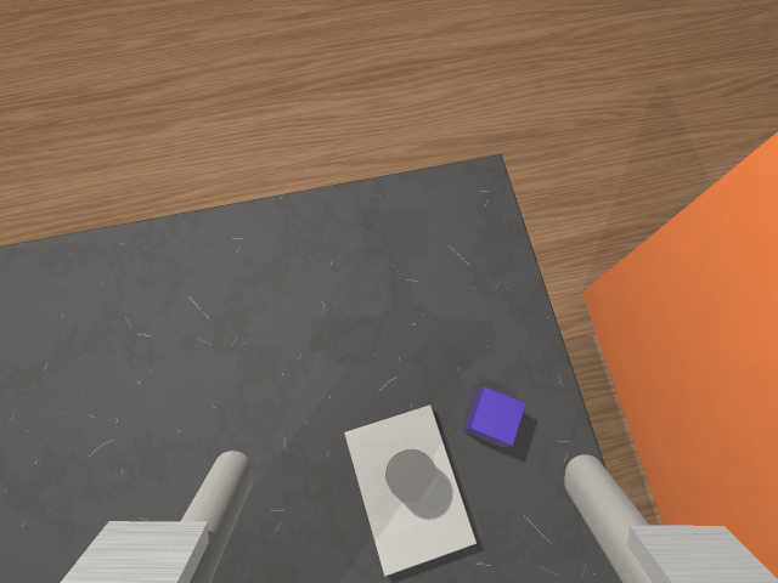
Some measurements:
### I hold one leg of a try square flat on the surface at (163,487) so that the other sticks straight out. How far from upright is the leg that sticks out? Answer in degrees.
0

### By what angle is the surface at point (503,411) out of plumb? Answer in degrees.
90

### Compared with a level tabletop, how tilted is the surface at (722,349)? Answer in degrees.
90

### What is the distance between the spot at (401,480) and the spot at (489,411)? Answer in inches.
3

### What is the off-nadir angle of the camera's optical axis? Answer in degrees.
18

